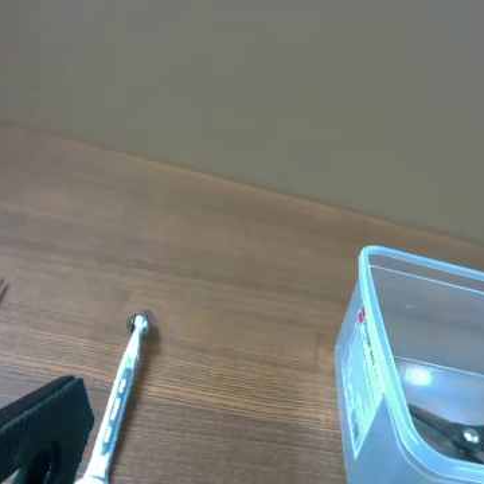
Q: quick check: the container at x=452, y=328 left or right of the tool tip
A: right
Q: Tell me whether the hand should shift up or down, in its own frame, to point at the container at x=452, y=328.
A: down
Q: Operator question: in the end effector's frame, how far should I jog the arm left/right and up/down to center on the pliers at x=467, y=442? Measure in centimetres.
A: 11.9 cm right and 19.0 cm down
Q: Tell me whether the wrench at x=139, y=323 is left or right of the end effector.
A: left
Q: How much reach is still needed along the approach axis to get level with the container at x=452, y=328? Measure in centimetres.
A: ~23.2 cm
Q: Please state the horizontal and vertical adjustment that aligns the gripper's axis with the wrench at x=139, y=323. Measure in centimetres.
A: 11.4 cm left and 11.5 cm down
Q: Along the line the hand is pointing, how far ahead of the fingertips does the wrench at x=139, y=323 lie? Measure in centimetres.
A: ~18.2 cm
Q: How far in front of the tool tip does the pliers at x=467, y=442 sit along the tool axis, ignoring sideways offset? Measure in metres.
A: ~0.143 m
